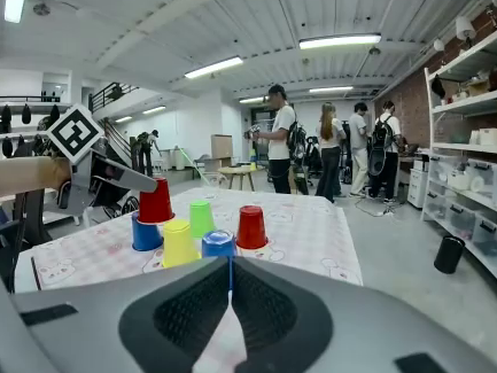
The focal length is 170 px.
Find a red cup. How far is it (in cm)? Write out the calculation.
Location: (154, 210)
Opposite edges: (140, 200), (169, 200)
Size in the image = 169 − 140 = 29 px
Real size ≈ 5.4 cm
Distance from the camera = focal length × real size ÷ size in the image = 170 × 5.4 ÷ 29 = 31.7 cm
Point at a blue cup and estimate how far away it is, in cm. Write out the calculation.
Location: (218, 242)
Opposite edges: (202, 244), (234, 242)
Size in the image = √((234 − 202)² + (244 − 242)²) = 32 px
Real size ≈ 4.6 cm
Distance from the camera = focal length × real size ÷ size in the image = 170 × 4.6 ÷ 32 = 24.4 cm
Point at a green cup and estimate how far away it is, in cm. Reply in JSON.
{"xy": [200, 210], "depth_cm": 39.2}
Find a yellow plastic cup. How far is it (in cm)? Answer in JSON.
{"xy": [179, 250], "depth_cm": 26.8}
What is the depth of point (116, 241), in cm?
36.5
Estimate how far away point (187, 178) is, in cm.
539.6
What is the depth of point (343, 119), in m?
4.947
